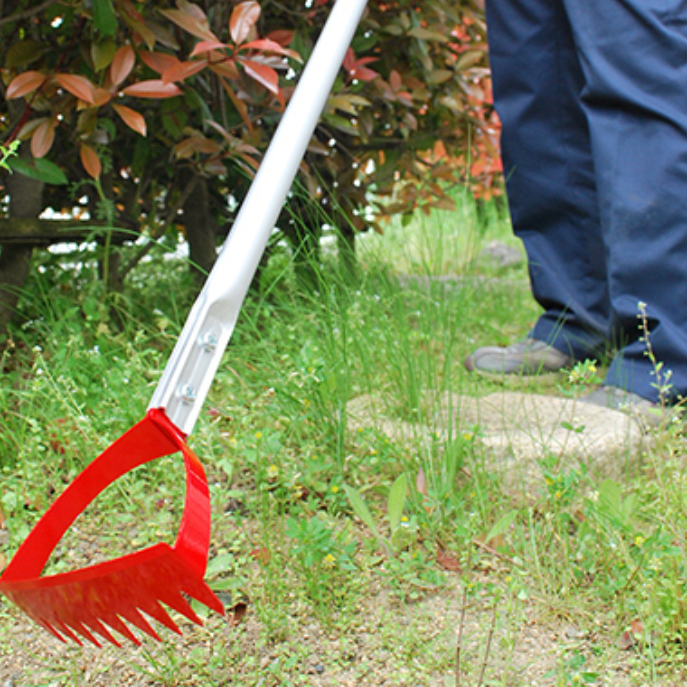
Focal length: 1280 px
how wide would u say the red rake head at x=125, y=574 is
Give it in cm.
I'd say 15.8 centimetres.

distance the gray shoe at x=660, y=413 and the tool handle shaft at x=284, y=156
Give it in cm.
roughly 61.2 centimetres

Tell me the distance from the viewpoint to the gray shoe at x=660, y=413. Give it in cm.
Maybe 155.4 centimetres.

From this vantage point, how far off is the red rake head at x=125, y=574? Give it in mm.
1068 millimetres or so.

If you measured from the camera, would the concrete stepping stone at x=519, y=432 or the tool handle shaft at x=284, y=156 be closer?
The tool handle shaft is closer to the camera.

